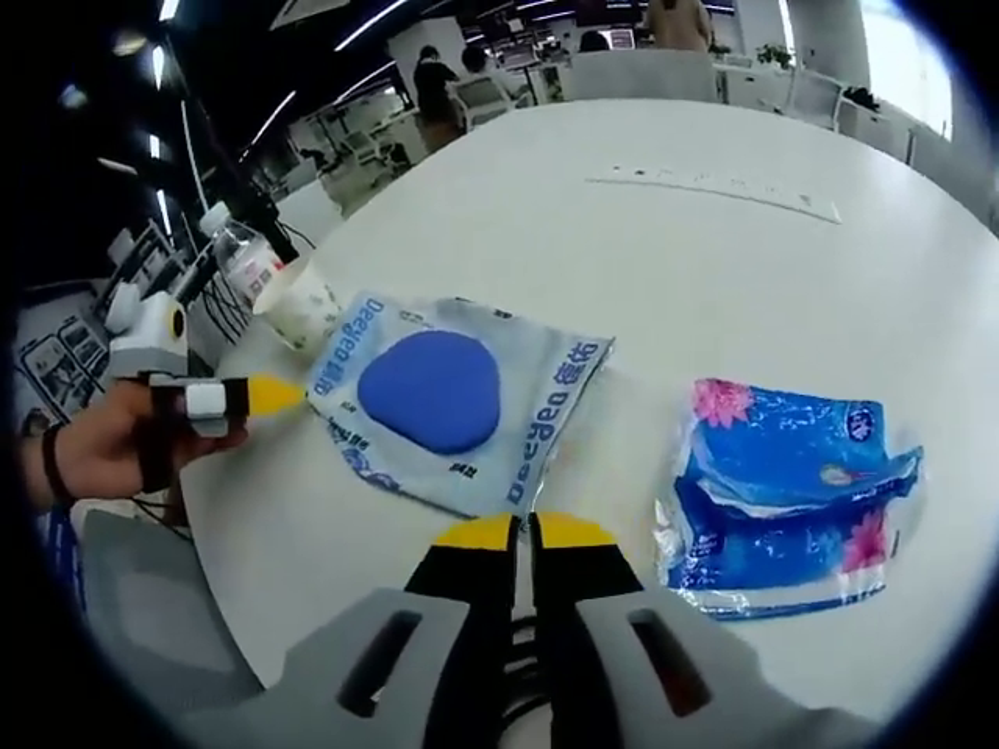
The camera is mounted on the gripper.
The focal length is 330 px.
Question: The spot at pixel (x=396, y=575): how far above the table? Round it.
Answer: approx. 0 centimetres

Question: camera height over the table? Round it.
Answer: approx. 15 centimetres

